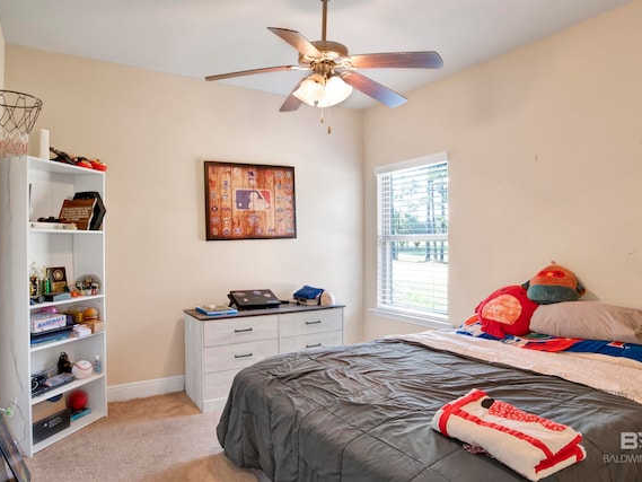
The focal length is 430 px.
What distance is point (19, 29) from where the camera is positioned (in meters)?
2.85

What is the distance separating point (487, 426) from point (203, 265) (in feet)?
9.44

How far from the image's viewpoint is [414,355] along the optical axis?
2379 millimetres

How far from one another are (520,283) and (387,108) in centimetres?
213

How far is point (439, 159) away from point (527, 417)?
2639mm

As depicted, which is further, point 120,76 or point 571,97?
point 120,76

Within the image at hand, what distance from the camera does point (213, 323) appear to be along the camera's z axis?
3.23 m

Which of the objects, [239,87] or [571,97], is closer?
[571,97]

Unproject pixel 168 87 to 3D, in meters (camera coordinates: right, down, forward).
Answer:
(-1.24, -1.25, 3.58)

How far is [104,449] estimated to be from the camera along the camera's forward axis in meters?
2.60

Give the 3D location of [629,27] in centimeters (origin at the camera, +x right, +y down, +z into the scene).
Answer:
(176, -122, 243)

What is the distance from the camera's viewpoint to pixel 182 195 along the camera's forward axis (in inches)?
144

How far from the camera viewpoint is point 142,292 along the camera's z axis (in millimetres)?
3486

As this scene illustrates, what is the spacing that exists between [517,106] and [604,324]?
1.63 metres

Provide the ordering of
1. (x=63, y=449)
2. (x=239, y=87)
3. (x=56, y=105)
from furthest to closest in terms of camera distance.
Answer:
(x=239, y=87) → (x=56, y=105) → (x=63, y=449)

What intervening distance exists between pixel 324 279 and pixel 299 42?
2637mm

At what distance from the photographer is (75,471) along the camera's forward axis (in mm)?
2363

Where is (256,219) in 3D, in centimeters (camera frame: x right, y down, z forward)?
(-58, -19, 395)

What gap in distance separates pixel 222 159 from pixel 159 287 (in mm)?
1196

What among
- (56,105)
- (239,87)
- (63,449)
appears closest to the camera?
(63,449)

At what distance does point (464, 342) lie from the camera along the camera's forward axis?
2.58 metres

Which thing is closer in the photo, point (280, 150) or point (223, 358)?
point (223, 358)

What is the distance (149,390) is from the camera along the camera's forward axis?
3500mm
